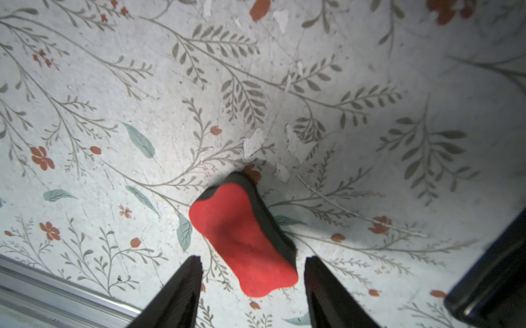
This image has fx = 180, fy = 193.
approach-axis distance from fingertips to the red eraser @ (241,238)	0.011m
